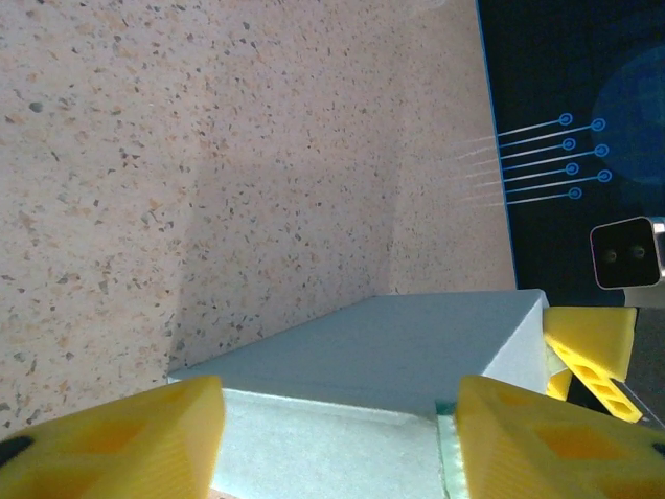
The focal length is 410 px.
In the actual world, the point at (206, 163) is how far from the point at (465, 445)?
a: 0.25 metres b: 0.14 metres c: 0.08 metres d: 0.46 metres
b
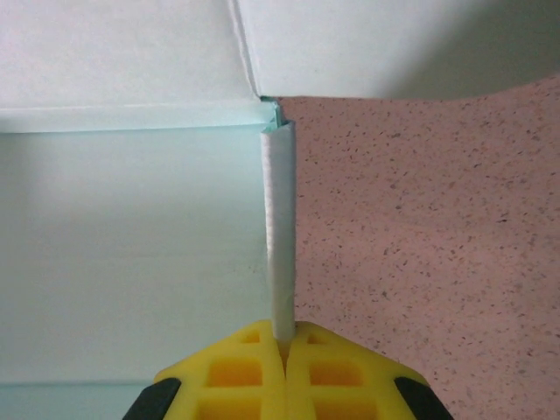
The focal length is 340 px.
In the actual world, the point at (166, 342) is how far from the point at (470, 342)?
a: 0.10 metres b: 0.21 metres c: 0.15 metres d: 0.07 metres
b
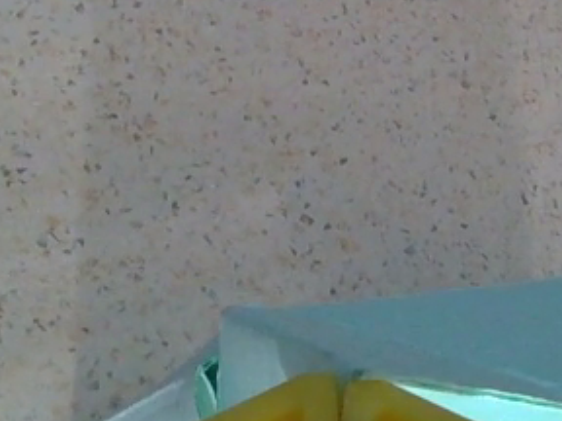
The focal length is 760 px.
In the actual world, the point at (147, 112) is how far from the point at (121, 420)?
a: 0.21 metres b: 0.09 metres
b
